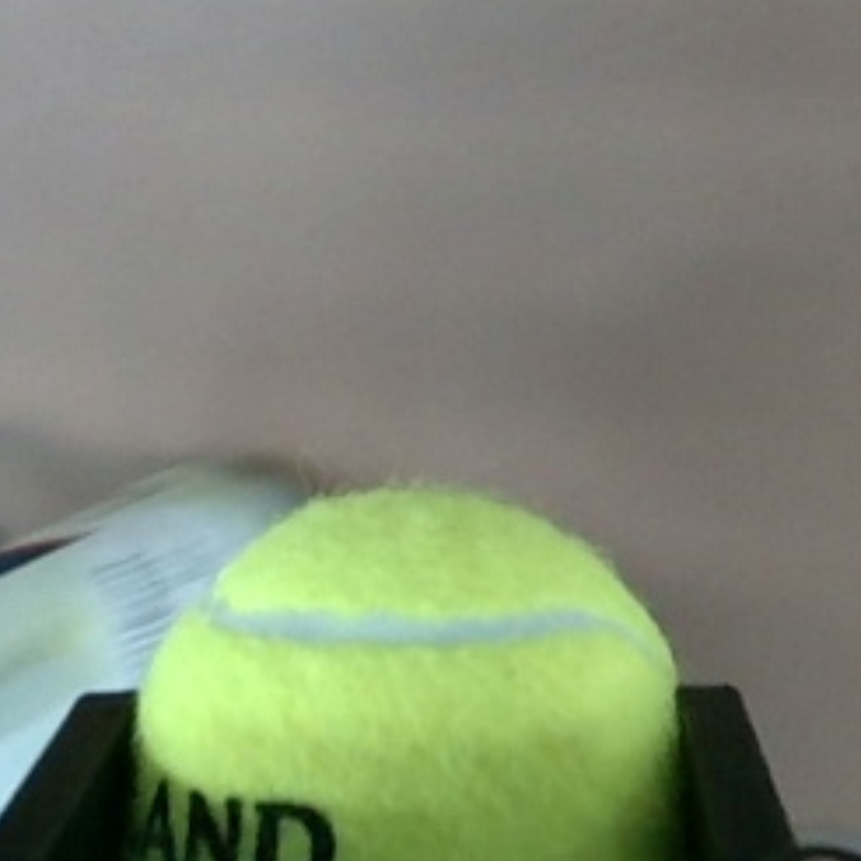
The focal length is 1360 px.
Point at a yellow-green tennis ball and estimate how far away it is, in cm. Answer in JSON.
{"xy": [407, 859], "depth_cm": 12.0}
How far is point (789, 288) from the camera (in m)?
0.366
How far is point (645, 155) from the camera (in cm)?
37.8
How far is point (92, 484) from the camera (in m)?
0.497
